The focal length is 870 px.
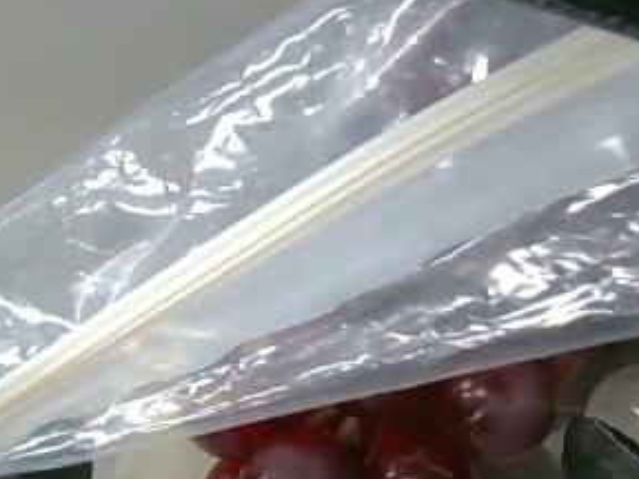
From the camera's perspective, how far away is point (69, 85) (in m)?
0.26

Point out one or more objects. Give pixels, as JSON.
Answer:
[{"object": "stiffer zip strip", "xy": [302, 211]}]

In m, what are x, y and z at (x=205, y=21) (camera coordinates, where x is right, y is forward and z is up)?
(-0.032, 0.253, 0.061)

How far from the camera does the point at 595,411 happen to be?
0.621 feet

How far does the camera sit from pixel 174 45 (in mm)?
252

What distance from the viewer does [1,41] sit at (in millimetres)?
269

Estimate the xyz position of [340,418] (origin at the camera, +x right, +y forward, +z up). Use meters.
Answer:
(0.004, 0.167, -0.035)

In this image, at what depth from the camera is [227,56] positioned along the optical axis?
24.2cm

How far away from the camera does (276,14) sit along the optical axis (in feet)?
0.81

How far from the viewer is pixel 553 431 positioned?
18.8cm

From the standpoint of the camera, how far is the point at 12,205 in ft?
0.79
